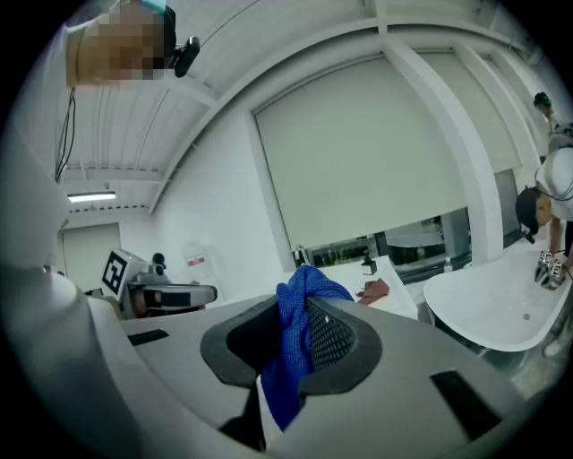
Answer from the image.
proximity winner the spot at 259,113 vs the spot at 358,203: the spot at 358,203
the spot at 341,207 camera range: 951 millimeters
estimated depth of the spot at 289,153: 1085 millimeters
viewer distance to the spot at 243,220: 1142 millimeters
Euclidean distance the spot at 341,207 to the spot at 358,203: 126 millimeters
